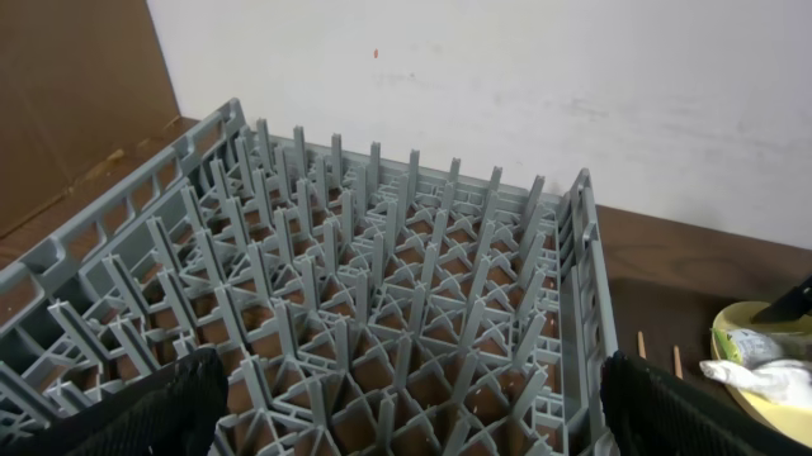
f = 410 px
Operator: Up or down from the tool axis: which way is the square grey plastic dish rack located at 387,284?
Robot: Shift down.
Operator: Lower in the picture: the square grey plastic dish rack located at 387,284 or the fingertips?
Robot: In the picture, the fingertips appear lower than the square grey plastic dish rack located at 387,284.
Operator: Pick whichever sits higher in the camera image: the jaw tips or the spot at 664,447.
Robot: The jaw tips are higher in the camera image.
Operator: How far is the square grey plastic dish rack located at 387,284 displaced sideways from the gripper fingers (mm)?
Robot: My estimate is 24 mm to the left.
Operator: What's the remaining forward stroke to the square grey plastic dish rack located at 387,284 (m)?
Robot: It's 0.311 m.
